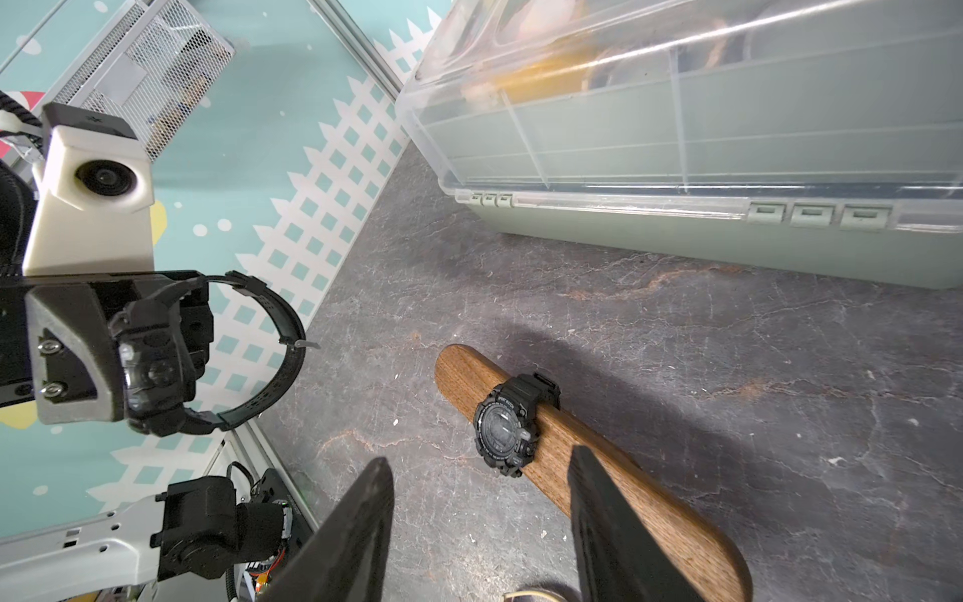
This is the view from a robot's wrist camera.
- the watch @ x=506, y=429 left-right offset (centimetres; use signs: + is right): +2.3
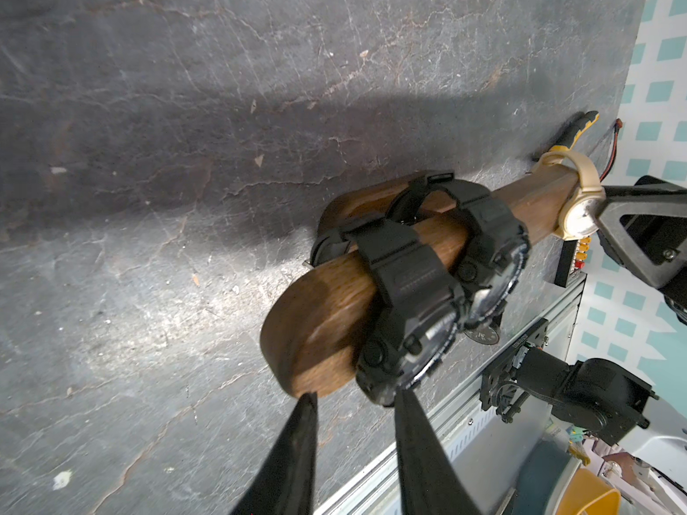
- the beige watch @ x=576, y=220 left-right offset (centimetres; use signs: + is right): +16.4
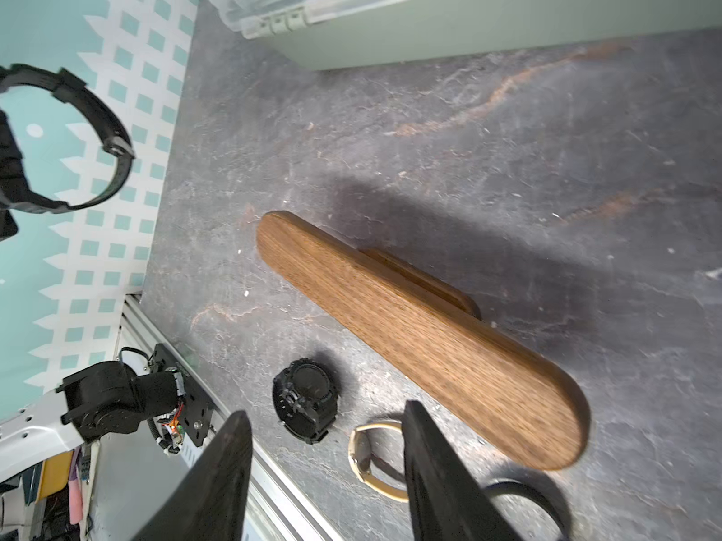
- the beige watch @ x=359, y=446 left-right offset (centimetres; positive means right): +3.4
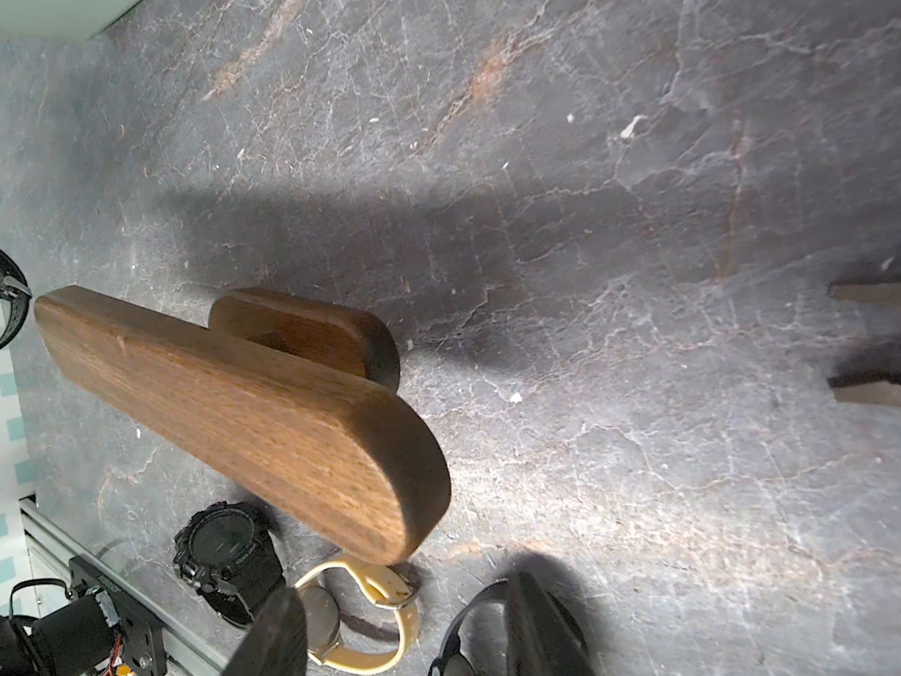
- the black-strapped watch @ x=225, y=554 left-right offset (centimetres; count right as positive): -10.3
